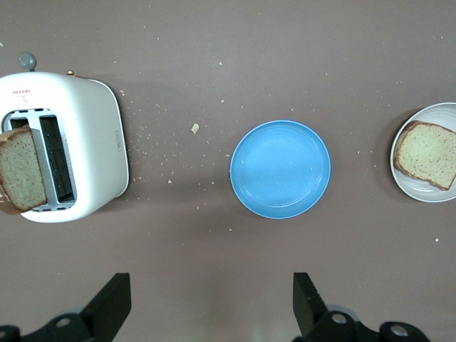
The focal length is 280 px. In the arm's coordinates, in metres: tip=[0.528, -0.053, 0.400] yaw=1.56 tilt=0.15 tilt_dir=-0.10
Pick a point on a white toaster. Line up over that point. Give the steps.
White toaster: at (70, 112)
Going straight down, the gripper lands at: (227, 156)
Offset right in the image ≈ -0.216 m
Offset up in the image ≈ 0.098 m
Image right, in the arm's axes = (cos(yaw), sin(yaw)) = (cos(1.56), sin(1.56)) = (0.011, 1.000)
Image up, in the arm's axes = (-sin(yaw), cos(yaw)) = (-1.000, 0.011)
Move = offset right × image right + offset up × image up = -0.216 × (0.011, 1.000) + 0.098 × (-1.000, 0.011) = (-0.100, -0.215) m
New position = tip + move = (0.528, -0.053) + (-0.100, -0.215) = (0.428, -0.268) m
Distance to move = √((-0.100)² + (-0.215)²) = 0.237 m
Lined up to begin with (within 0.02 m)? 0.237 ≥ 0.02, so no
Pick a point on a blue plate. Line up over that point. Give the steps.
Blue plate: at (281, 164)
Going straight down, the gripper lands at: (227, 156)
Offset right in the image ≈ 0.109 m
Offset up in the image ≈ -0.017 m
Image right, in the arm's axes = (cos(yaw), sin(yaw)) = (cos(1.56), sin(1.56)) = (0.011, 1.000)
Image up, in the arm's axes = (-sin(yaw), cos(yaw)) = (-1.000, 0.011)
Move = offset right × image right + offset up × image up = 0.109 × (0.011, 1.000) + (-0.017) × (-1.000, 0.011) = (0.018, 0.109) m
New position = tip + move = (0.528, -0.053) + (0.018, 0.109) = (0.546, 0.056) m
Distance to move = √(0.018² + 0.109²) = 0.110 m
Lined up to begin with (within 0.02 m)? 0.110 ≥ 0.02, so no
